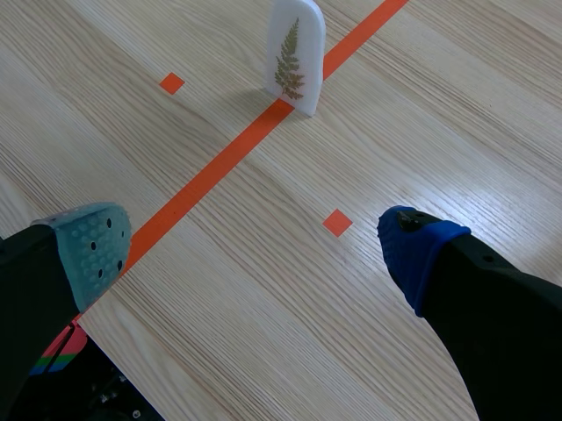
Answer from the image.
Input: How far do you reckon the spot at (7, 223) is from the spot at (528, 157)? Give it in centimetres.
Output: Looks like 49.0 centimetres.
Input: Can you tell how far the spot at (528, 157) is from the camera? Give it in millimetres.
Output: About 331 millimetres from the camera.
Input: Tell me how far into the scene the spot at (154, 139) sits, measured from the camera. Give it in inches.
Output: Somewhere near 13.0 inches.
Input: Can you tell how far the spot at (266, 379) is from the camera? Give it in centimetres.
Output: Roughly 26.9 centimetres from the viewpoint.
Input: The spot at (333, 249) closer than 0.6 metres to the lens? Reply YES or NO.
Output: YES
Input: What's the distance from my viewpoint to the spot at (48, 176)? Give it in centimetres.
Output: The spot at (48, 176) sits about 31.8 centimetres away.
